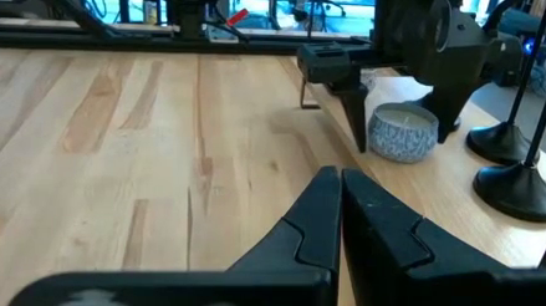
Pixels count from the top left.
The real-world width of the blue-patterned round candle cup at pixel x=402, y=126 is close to 58 millimetres.
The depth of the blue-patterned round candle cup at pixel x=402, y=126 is 337 millimetres.
